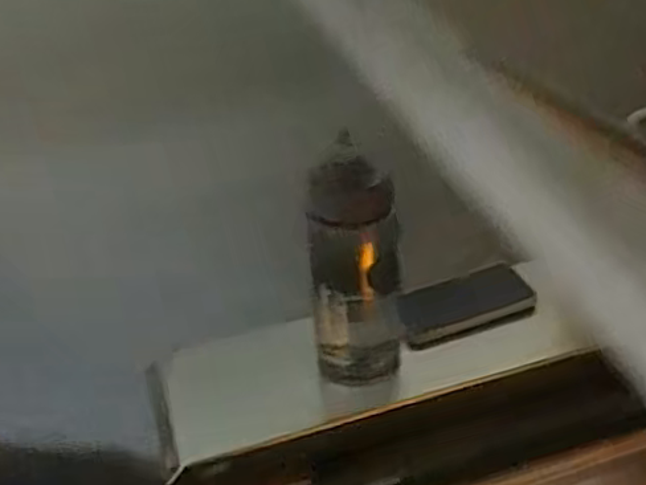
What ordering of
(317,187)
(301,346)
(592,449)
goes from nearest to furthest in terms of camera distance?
(317,187)
(592,449)
(301,346)

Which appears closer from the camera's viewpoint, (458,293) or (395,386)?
(395,386)

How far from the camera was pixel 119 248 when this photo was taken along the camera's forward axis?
845 millimetres

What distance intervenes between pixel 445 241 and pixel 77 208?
0.420 metres

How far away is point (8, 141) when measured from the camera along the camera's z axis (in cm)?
80.5

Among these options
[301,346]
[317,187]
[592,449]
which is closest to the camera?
[317,187]

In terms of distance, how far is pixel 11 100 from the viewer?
30.11 inches

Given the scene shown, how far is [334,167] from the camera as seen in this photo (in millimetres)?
674

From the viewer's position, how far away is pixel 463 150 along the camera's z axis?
0.830m

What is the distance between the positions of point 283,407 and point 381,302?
17.3cm

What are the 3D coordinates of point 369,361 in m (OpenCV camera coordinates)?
(0.049, 0.122, 0.808)

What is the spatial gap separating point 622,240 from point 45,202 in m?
0.649

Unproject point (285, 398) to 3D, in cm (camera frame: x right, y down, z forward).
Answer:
(-4.3, 17.9, 90.1)

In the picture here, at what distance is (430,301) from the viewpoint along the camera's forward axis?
2.904 feet

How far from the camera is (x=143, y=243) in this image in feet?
2.763

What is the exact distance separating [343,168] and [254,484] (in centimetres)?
34.2

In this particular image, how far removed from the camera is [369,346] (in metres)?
0.832

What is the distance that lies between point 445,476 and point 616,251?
1.154 feet

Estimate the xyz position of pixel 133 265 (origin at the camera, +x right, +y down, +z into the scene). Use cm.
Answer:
(-20.4, 2.5, 85.3)

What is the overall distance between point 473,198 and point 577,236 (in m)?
0.139

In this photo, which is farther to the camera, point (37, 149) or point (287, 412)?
point (287, 412)

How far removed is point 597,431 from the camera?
78.8cm

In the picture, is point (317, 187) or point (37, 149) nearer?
point (317, 187)
